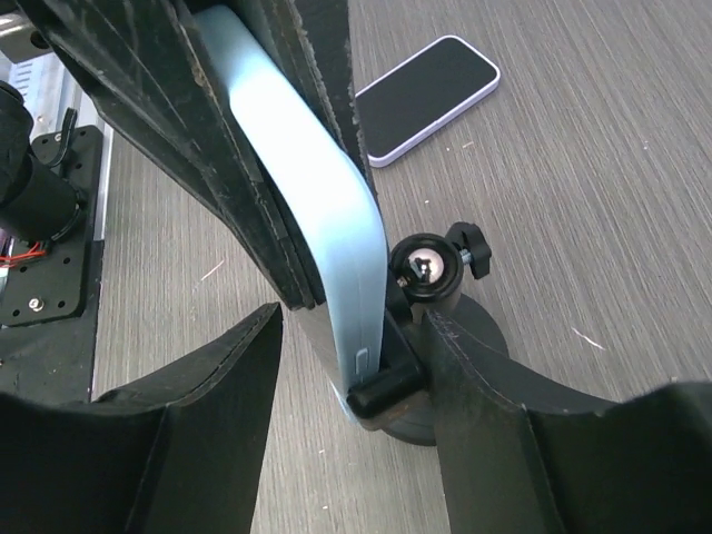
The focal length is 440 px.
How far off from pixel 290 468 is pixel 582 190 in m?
0.31

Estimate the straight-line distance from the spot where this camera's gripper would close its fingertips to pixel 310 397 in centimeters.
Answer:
18.4

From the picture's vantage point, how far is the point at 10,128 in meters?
0.30

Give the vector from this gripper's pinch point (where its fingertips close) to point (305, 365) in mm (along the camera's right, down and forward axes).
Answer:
(-36, 55, 174)

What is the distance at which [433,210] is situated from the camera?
35.9cm

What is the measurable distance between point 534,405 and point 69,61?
12.0 cm

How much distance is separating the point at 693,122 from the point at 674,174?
56 mm

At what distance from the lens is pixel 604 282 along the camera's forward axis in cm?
31.9

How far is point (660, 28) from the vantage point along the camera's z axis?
1.319ft

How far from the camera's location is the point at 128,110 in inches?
4.36

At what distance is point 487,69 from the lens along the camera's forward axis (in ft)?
1.29

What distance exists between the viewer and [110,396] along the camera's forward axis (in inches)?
2.93

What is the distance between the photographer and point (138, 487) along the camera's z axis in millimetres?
58

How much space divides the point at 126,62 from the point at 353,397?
0.306 feet

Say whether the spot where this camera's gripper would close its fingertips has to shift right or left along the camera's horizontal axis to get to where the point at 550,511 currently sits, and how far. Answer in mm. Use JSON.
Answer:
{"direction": "right", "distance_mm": 28}

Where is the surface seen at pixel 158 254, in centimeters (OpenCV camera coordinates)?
(-17.2, -1.1, 37.5)

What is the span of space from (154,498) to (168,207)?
37.0 centimetres

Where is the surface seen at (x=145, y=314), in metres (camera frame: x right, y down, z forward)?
(-0.174, 0.039, 0.355)

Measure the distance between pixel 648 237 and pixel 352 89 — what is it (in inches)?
12.98

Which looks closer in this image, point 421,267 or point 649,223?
point 421,267

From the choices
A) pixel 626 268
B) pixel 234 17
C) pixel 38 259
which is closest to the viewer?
pixel 234 17

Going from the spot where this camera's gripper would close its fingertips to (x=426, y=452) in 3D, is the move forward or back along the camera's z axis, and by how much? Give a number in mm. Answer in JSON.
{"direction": "forward", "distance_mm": 141}

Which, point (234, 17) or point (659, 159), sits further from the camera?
point (659, 159)

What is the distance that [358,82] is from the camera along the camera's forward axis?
1.381ft

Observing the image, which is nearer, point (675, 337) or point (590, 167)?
point (675, 337)

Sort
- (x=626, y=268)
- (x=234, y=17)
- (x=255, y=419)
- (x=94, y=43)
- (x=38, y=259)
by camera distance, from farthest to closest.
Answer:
(x=38, y=259) → (x=626, y=268) → (x=255, y=419) → (x=234, y=17) → (x=94, y=43)

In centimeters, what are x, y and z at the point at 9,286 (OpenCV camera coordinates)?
(-30.0, 1.7, 37.1)
